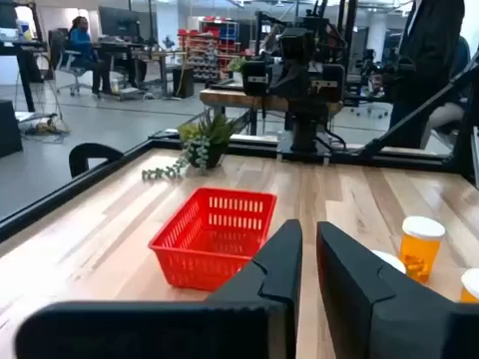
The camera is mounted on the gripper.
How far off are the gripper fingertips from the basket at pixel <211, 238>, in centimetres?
My estimate: 34.2 cm.
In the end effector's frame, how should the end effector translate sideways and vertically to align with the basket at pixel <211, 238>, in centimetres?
Go 10.7 cm to the left and 16.1 cm down.
